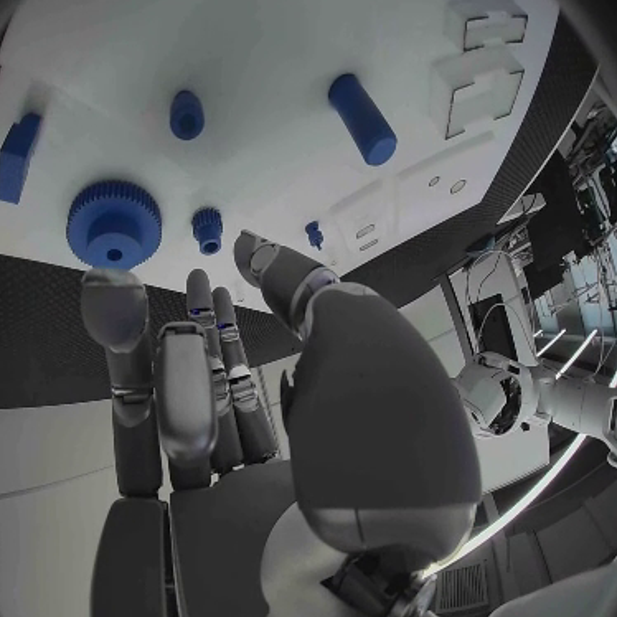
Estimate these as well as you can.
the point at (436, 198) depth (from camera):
23.7 centimeters
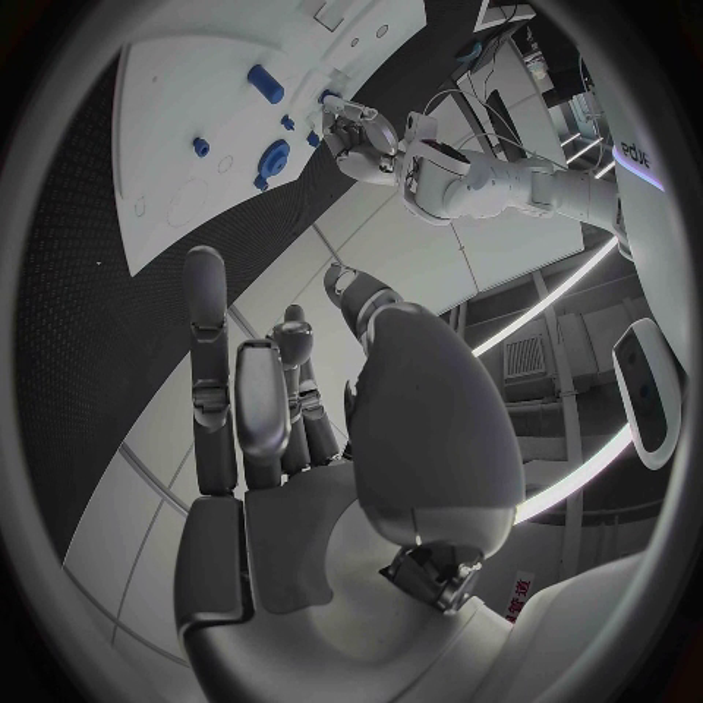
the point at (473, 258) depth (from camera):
138.4 centimeters
